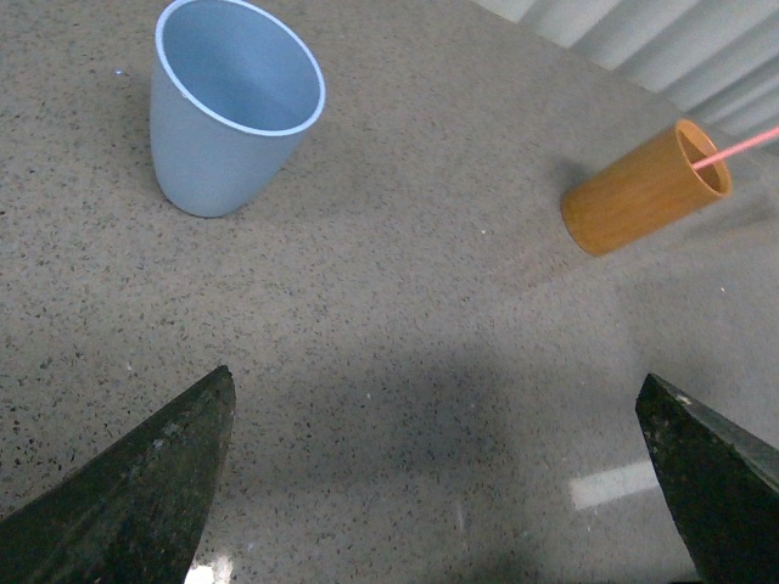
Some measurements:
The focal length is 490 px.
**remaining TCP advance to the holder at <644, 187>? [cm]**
Around 34.2 centimeters.

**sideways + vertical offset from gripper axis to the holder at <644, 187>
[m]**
0.217 meters right / 0.060 meters down.

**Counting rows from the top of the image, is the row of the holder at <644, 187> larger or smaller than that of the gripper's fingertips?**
Smaller.

